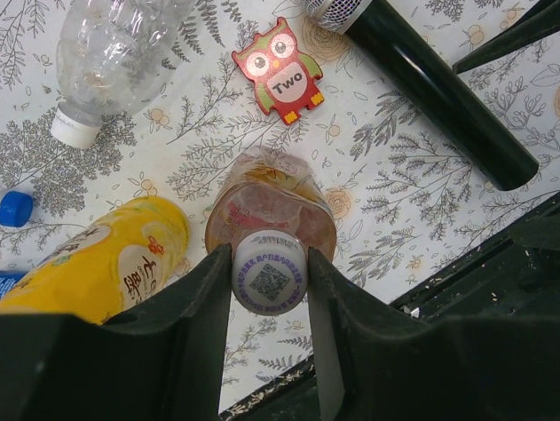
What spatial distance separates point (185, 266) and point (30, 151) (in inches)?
6.57

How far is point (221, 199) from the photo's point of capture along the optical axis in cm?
16.6

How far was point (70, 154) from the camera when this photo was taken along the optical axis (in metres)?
0.296

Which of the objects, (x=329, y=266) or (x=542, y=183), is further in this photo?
(x=542, y=183)

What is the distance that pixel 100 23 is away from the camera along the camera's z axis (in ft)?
0.742

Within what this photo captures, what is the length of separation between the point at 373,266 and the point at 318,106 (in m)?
0.155

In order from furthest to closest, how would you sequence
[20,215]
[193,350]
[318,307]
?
[20,215] → [318,307] → [193,350]

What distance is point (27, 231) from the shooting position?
0.312 m

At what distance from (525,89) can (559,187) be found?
0.316 ft

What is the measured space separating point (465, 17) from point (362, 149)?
0.129 metres

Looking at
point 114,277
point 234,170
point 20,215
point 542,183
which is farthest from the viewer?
point 542,183

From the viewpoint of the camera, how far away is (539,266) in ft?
1.105

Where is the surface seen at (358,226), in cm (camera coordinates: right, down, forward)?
(7.1, 1.5, 31.9)

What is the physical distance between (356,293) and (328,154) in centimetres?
22.0

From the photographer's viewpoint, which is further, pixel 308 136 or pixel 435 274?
pixel 435 274

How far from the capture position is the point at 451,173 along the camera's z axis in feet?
1.014

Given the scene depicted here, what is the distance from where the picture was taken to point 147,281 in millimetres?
212

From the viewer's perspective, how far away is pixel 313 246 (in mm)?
166

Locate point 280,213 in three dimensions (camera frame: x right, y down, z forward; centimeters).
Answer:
(0.0, 0.1, 16.1)

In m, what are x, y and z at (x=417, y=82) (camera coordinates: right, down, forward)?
(0.101, -0.094, 0.257)

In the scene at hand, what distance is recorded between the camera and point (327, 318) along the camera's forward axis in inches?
3.61

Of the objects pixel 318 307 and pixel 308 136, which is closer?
pixel 318 307

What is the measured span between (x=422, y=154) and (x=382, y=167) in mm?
36
